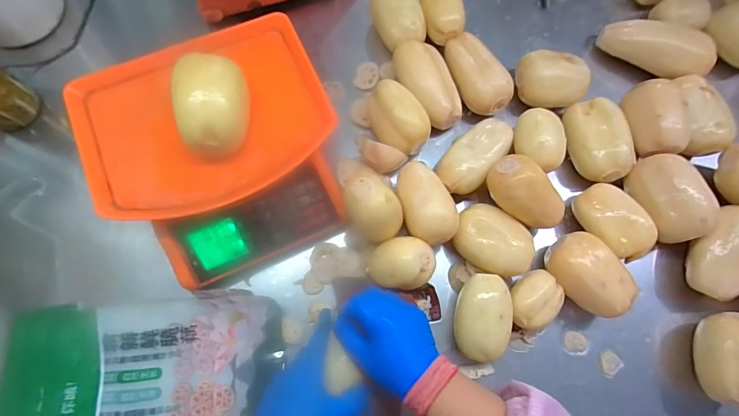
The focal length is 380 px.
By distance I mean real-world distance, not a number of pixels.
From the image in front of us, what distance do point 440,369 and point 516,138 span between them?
1.116 feet

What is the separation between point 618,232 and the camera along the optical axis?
0.505 m

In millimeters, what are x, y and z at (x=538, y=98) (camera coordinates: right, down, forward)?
(251, -163, 568)

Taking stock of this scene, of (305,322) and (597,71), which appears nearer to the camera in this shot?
(305,322)

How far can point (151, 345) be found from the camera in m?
0.494

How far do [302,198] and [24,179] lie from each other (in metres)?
0.418

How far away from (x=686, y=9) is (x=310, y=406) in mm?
769

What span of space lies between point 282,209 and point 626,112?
51.1 cm

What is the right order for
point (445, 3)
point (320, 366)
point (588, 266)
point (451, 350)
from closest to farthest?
1. point (320, 366)
2. point (588, 266)
3. point (451, 350)
4. point (445, 3)

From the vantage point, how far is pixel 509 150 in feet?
1.822

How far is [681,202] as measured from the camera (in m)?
0.493

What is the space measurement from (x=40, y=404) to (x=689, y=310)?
2.854 ft

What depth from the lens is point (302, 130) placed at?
46.4 centimetres

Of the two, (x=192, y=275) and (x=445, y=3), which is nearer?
(x=192, y=275)

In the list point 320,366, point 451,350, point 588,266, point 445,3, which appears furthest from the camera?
point 445,3

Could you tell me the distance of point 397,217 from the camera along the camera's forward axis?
0.480 m

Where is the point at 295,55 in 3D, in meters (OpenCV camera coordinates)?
(-0.095, -0.195, 0.490)

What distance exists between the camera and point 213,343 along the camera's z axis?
1.631ft

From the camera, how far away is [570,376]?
0.509 meters

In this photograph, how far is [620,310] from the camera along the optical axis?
0.479 meters

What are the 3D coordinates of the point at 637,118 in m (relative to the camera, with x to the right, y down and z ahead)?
(0.380, -0.127, 0.543)

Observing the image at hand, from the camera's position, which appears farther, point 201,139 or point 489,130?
point 489,130

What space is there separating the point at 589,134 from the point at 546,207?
0.146 metres
